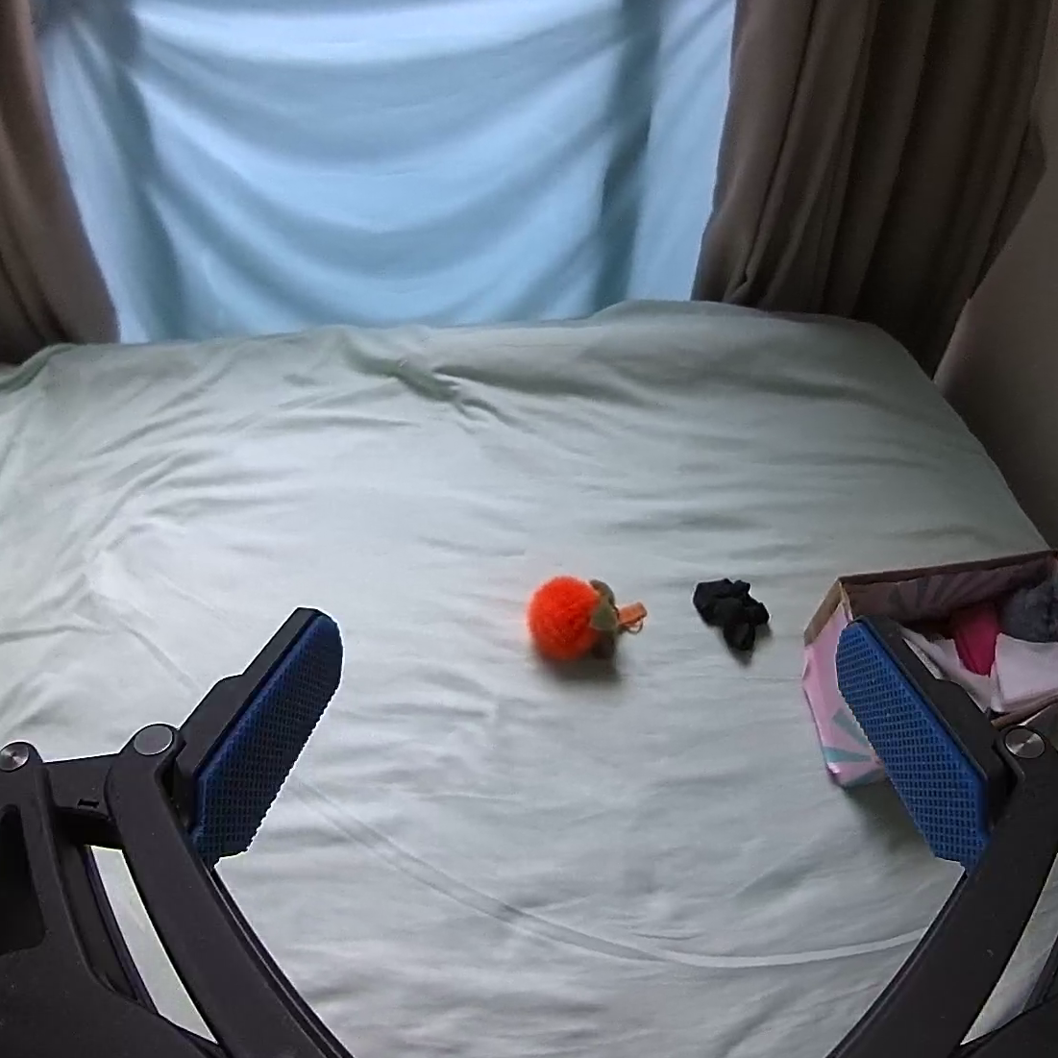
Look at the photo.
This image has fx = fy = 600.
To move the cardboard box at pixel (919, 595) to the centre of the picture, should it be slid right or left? left
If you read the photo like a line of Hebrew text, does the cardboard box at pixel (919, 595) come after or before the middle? before
